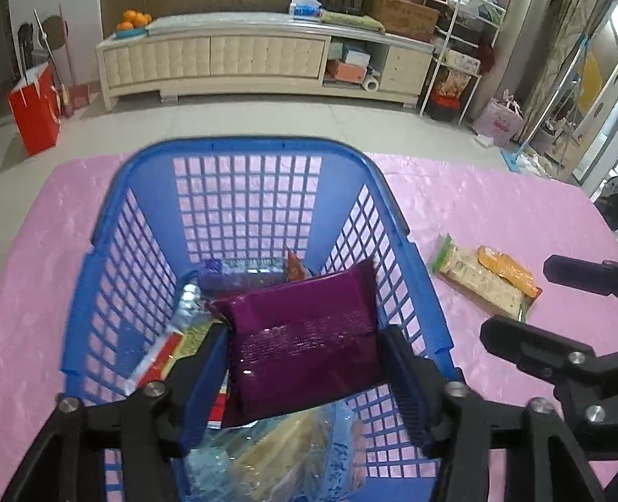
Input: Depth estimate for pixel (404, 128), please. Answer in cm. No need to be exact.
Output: 141 centimetres
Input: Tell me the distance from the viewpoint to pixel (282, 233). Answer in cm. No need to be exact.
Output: 26 centimetres
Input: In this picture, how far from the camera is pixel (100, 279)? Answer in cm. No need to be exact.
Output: 13 centimetres
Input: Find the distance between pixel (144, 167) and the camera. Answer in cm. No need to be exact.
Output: 18 centimetres
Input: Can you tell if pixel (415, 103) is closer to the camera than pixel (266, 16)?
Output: nope
